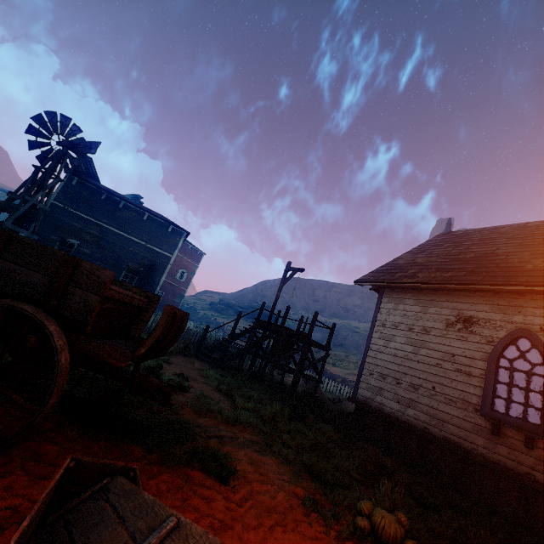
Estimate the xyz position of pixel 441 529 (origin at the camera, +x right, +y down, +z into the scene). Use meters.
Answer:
(2.39, 3.64, 3.84)

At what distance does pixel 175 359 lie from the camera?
9.37m

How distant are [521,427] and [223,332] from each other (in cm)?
3922

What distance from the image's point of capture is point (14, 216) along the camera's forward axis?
11.6 metres

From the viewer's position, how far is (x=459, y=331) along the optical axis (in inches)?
295

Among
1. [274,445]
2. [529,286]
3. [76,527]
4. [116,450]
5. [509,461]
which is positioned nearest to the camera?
[76,527]

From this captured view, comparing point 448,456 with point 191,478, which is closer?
point 191,478

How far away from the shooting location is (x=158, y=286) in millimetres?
19094

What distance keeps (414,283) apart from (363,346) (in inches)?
1623

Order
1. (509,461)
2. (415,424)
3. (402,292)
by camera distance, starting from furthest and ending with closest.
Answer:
(402,292) > (415,424) > (509,461)

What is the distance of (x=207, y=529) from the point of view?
2.21m

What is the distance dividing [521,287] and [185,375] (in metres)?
8.79

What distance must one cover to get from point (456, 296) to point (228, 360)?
27.3 ft

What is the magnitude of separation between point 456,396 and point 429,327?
194cm

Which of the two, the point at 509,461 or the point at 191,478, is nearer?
the point at 191,478

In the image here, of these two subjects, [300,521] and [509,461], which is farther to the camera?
[509,461]

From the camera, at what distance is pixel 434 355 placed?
302 inches

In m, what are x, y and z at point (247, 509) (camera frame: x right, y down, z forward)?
(-0.24, 2.31, 2.64)

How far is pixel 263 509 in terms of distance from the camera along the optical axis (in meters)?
2.80

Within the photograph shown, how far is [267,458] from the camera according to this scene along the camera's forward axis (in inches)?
159

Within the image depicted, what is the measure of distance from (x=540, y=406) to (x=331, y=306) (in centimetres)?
6036

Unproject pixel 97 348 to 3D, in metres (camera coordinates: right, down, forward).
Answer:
(-1.52, 0.66, 2.36)

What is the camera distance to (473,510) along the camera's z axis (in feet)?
16.5
